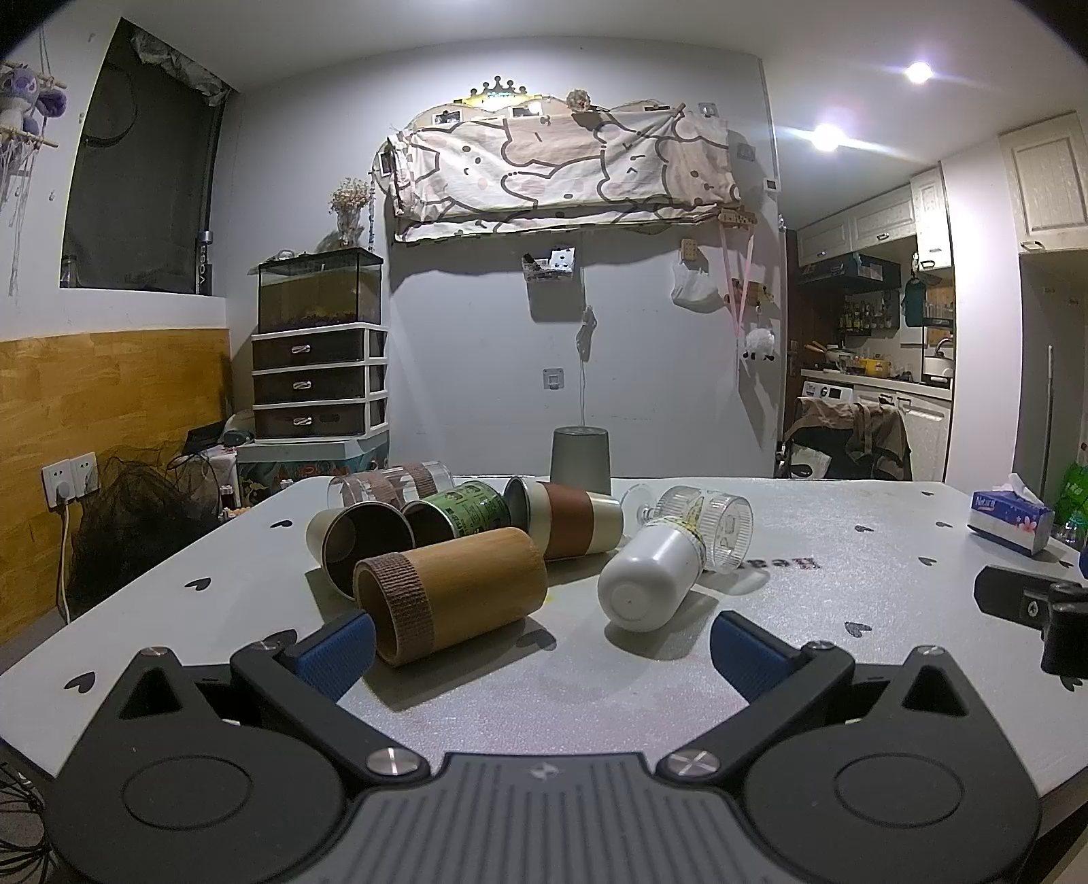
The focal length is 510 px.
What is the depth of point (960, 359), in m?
1.548
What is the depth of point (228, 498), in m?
1.104
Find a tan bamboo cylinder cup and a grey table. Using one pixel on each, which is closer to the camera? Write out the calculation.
Tan bamboo cylinder cup: pixel (453, 592), depth ~ 31.5 cm
Grey table: pixel (851, 545), depth ~ 50.8 cm
Compare the depths: 31.5 < 50.8
Answer: tan bamboo cylinder cup
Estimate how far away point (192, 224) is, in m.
1.159
